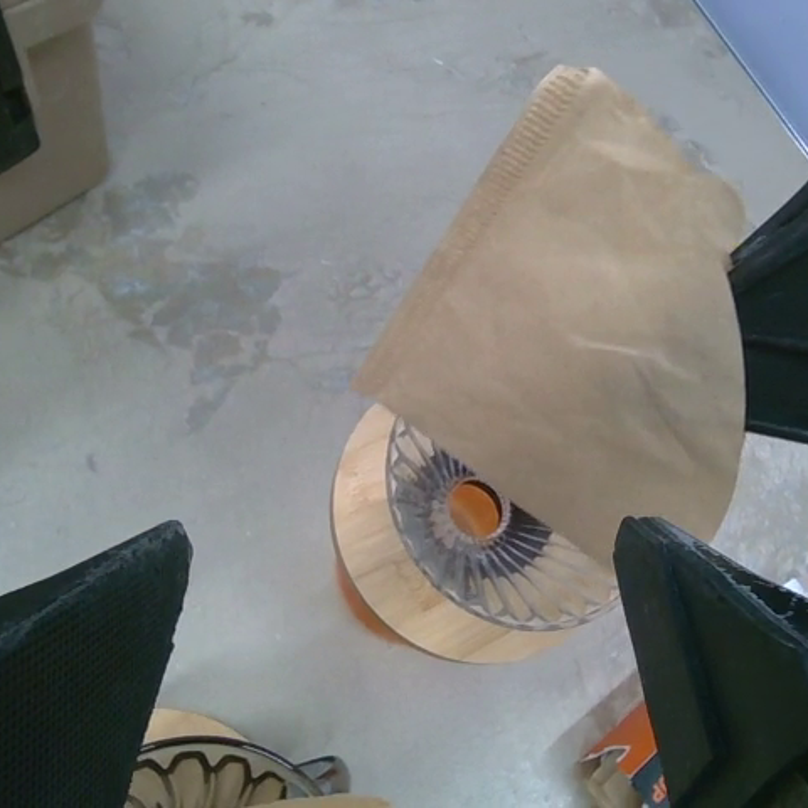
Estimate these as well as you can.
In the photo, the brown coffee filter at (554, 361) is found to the right of the gripper.
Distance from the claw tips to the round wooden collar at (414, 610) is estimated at 12.9 cm.
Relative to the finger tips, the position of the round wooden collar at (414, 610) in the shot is lower.
